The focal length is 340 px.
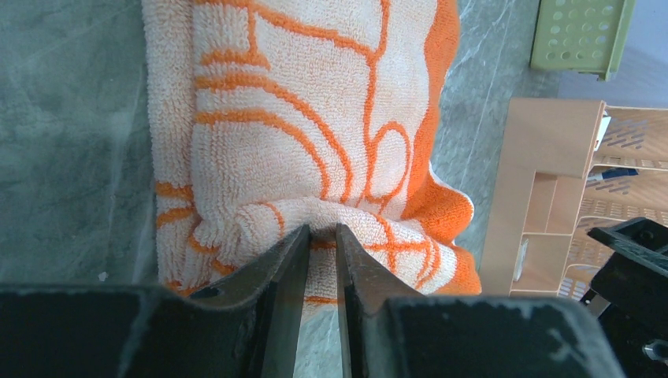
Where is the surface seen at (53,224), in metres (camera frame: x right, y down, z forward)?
(-0.077, 0.009, 0.093)

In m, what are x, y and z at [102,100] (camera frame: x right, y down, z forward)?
(-0.066, -0.026, 0.096)

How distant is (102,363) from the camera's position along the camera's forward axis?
1.17 inches

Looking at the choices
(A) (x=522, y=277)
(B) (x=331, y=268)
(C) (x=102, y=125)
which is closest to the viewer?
(C) (x=102, y=125)

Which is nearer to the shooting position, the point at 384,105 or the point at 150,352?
the point at 150,352

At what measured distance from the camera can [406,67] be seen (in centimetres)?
16.6

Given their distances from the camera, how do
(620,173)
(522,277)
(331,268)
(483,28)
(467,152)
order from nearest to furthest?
(331,268)
(483,28)
(467,152)
(522,277)
(620,173)

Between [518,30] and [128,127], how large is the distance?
41.4 cm

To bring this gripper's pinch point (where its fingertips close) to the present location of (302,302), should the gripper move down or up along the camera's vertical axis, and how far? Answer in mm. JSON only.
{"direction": "down", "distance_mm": 28}

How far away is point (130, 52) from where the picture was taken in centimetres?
9.8

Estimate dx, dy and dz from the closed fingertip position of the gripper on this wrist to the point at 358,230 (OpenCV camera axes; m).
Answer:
(0.017, 0.000, 0.002)

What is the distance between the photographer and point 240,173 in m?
0.11

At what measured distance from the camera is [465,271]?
0.639 feet

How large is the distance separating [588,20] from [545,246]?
0.28m

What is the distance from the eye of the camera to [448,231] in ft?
0.69

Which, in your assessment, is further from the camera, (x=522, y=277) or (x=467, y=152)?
(x=522, y=277)

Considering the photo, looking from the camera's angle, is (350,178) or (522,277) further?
(522,277)

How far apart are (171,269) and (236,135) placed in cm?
5.1

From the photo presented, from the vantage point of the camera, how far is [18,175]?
0.09m

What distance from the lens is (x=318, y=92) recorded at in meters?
0.13

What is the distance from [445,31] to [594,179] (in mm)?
489

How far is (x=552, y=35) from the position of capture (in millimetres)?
413

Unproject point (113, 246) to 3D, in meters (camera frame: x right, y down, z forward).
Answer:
(-0.069, 0.017, 0.106)

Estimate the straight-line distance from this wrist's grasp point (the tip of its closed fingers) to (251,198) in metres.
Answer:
0.04

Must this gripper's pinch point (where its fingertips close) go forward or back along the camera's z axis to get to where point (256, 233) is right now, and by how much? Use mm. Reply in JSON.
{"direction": "back", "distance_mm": 36}

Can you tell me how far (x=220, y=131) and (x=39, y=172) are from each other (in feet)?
0.16

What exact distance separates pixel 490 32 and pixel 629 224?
0.20m
